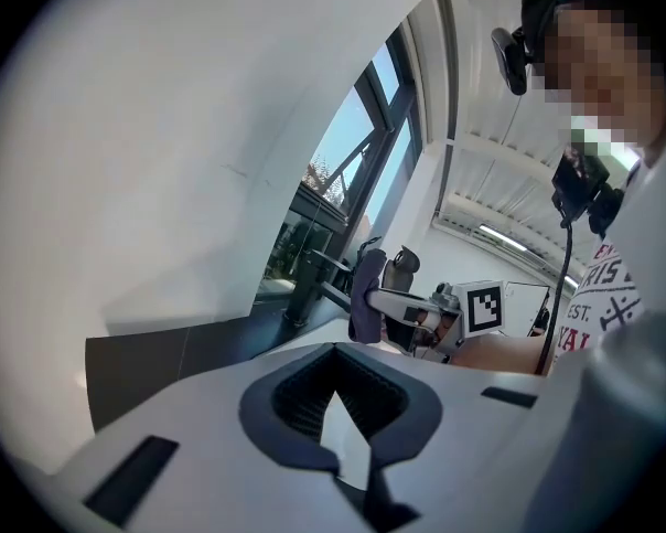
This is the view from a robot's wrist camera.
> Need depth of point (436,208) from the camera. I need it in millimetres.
about 3757 mm
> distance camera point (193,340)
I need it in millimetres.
about 210 mm
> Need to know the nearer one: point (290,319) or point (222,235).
point (222,235)
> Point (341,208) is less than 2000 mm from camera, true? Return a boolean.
true
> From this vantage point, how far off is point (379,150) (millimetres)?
about 1026 mm
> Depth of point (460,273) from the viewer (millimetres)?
about 3876 mm
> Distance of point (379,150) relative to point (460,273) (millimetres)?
about 4346 mm
